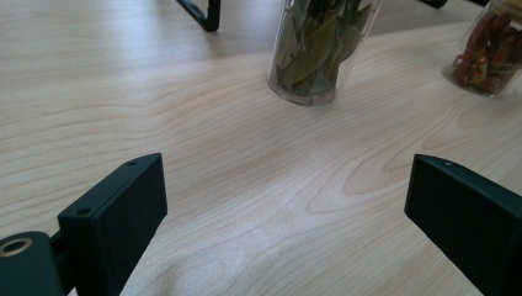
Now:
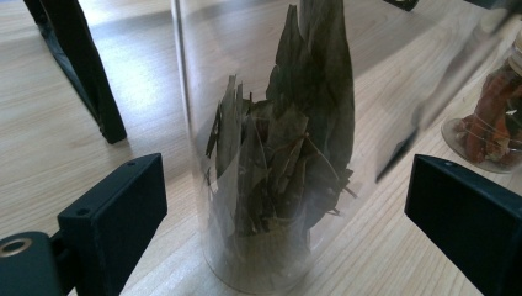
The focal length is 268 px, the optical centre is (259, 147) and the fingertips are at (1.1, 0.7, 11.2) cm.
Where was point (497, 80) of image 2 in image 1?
[482, 21]
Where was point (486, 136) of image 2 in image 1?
[472, 63]
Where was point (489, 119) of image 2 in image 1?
[475, 50]
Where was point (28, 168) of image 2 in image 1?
[157, 32]
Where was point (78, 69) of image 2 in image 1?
out of view
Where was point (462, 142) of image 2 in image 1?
[454, 74]
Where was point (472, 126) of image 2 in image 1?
[463, 57]
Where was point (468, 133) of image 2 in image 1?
[459, 64]
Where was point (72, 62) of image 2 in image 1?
out of view
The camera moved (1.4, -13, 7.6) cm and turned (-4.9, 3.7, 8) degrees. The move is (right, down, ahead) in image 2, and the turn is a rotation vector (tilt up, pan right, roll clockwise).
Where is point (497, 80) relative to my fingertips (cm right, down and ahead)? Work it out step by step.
Same point in image 1: (482, 21)
Lens distortion: small
With the camera's turn undone = (482, 21) rotated by (4.9, -3.7, -8) degrees = (443, -30)
Disparity in y = -30 - 80 = -110 px
Pixels from centre = -30 - 147 = -177 px
Depth = (focal length * move down - pixels from centre * move ahead) / disparity = (268 * (-13) - (-177) * 7.6) / (-110) = (-3484 - (-1345.2)) / (-110) = -2138.8 / (-110) = 19.4 cm
Right of the camera ~ 17.5 cm
Down from the camera ~ -4.9 cm
Offset = (right, down, depth) - fingertips = (17.5, -4.9, 19.4) - (1.1, 0.7, 11.2) = (16.4, -5.6, 8.2) cm
Between the fingers? no
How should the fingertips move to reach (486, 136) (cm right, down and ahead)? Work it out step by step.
Same point in image 1: (472, 63)
Lens distortion: small
With the camera's turn undone = (472, 63) rotated by (4.9, -3.7, -8) degrees = (437, 14)
Disparity in y = 14 - 136 = -122 px
Pixels from centre = 14 - 147 = -133 px
Depth = (focal length * move down - pixels from centre * move ahead) / disparity = (268 * (-13) - (-133) * 7.6) / (-122) = (-3484 - (-1010.8)) / (-122) = -2473.2 / (-122) = 20.3 cm
Right of the camera ~ 17.5 cm
Down from the camera ~ -0.8 cm
Offset = (right, down, depth) - fingertips = (17.5, -0.8, 20.3) - (1.1, 0.7, 11.2) = (16.4, -1.5, 9.1) cm
Between the fingers? no
